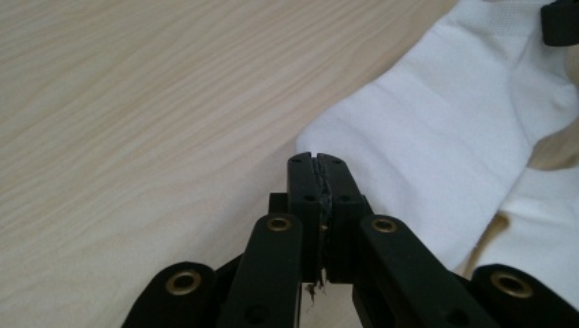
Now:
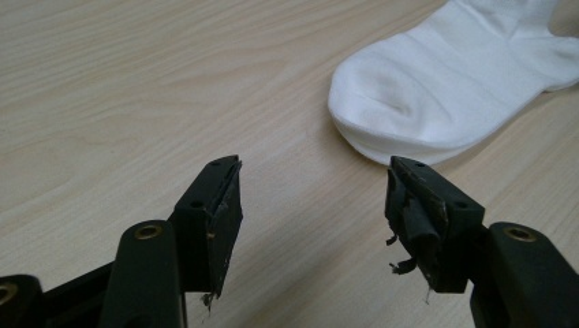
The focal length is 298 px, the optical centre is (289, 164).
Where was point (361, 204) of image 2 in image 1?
out of view
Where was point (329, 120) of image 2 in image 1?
hidden
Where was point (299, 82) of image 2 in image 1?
[234, 228]
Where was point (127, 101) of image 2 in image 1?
[27, 281]
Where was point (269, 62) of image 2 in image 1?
[200, 199]
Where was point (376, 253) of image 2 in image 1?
out of view
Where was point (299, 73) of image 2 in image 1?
[235, 213]
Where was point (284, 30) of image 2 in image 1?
[220, 148]
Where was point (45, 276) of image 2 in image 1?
out of view
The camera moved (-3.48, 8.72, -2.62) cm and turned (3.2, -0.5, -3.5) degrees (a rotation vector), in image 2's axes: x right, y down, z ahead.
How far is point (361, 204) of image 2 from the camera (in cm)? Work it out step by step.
Same point in image 1: out of view, so can't triangulate
Estimated depth ≈ 13.9 cm
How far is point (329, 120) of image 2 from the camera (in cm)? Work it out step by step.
Same point in image 1: hidden, so can't triangulate
Estimated depth ≈ 16.3 cm
